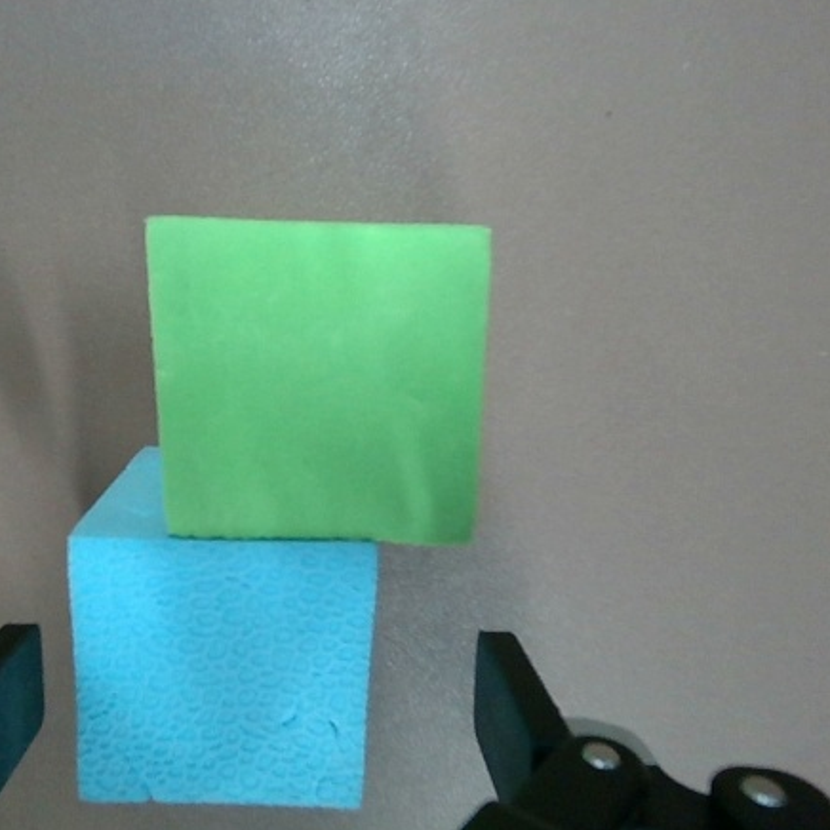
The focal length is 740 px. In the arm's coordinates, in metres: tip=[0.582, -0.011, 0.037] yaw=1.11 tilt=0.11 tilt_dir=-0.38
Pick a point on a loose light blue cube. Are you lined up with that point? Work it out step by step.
Loose light blue cube: at (225, 667)
Going straight down, the gripper lands at: (260, 667)
Gap right in the image ≈ -0.005 m
Gap up in the image ≈ 0.011 m
Image right, in the arm's axes = (cos(yaw), sin(yaw)) = (cos(1.11), sin(1.11)) = (0.445, 0.896)
Image up, in the arm's axes = (-sin(yaw), cos(yaw)) = (-0.896, 0.445)
Move = gap right × image right + gap up × image up = -0.005 × (0.445, 0.896) + 0.011 × (-0.896, 0.445) = (-0.012, 0.000) m
Target = tip + move = (0.582, -0.011) + (-0.012, 0.000) = (0.570, -0.011) m
Length of the move = √((-0.012)² + 0.000²) = 0.012 m
Lined up (within 0.02 m)? 0.012 < 0.02, so yes
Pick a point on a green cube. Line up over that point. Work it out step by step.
Green cube: at (318, 381)
Going straight down, the gripper lands at: (260, 667)
Gap right in the image ≈ 0.014 m
Gap up in the image ≈ 0.067 m
Image right, in the arm's axes = (cos(yaw), sin(yaw)) = (cos(1.11), sin(1.11)) = (0.445, 0.896)
Image up, in the arm's axes = (-sin(yaw), cos(yaw)) = (-0.896, 0.445)
Move = gap right × image right + gap up × image up = 0.014 × (0.445, 0.896) + 0.067 × (-0.896, 0.445) = (-0.054, 0.042) m
Target = tip + move = (0.582, -0.011) + (-0.054, 0.042) = (0.528, 0.031) m
Length of the move = √((-0.054)² + 0.042²) = 0.068 m
Lined up to begin with (within 0.02 m)? 0.068 ≥ 0.02, so no
